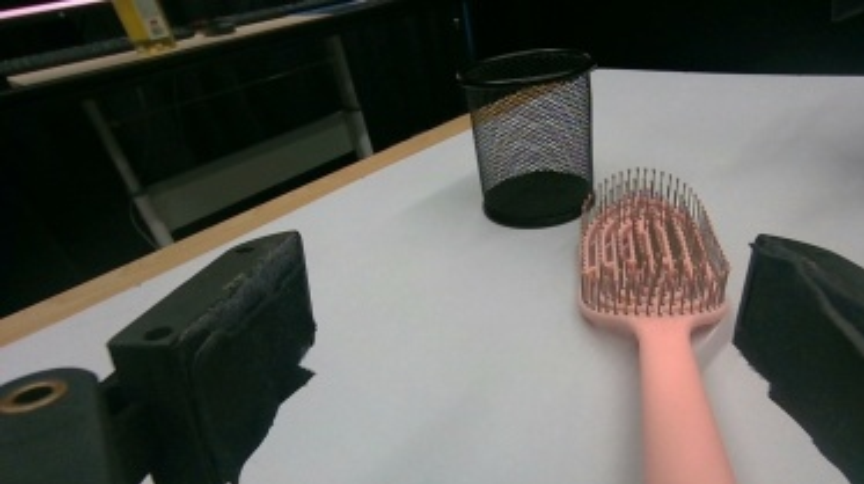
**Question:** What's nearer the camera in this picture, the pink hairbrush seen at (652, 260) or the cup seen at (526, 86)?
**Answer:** pink hairbrush

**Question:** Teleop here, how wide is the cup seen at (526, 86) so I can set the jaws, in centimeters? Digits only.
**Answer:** 7.6

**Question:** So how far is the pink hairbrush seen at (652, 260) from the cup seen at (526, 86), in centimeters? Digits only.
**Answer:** 12.6

